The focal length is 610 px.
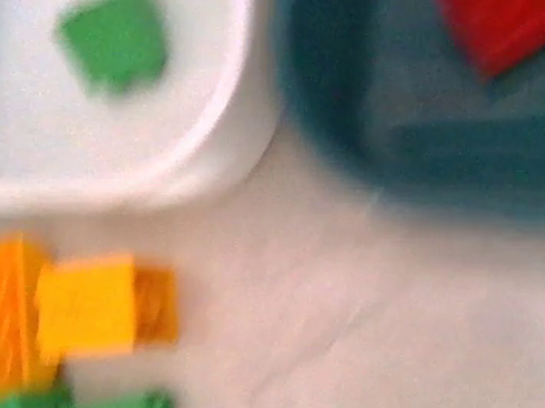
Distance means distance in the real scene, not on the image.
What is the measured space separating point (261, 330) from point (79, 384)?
8.3cm

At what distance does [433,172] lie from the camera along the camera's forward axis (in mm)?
214

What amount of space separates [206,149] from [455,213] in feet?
0.297

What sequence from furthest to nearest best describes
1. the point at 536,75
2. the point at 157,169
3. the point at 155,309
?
the point at 155,309 > the point at 536,75 > the point at 157,169

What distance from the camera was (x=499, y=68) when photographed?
0.203 m

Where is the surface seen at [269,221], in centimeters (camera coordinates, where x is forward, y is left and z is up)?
(23.4, 0.1, -0.7)

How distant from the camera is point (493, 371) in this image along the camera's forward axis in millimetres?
195

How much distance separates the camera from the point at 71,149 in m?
0.268

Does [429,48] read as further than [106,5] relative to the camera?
No

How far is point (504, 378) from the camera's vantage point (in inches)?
7.62

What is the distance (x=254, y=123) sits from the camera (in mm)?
208

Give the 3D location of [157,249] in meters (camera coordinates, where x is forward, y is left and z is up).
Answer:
(0.248, 0.046, -0.019)

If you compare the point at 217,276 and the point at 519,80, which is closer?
the point at 519,80

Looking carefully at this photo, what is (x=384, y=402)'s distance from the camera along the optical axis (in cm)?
20.5

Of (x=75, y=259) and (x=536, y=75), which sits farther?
(x=75, y=259)

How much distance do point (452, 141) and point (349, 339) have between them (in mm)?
80

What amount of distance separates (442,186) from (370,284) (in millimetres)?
44

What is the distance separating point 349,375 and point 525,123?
0.108 m

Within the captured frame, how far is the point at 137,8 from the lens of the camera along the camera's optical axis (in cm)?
25.5

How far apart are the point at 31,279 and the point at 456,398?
0.169 metres

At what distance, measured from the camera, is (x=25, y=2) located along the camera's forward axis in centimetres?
29.0

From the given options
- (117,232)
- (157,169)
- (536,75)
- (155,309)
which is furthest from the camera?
(117,232)

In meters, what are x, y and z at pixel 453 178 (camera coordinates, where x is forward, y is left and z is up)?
(0.211, -0.064, 0.009)
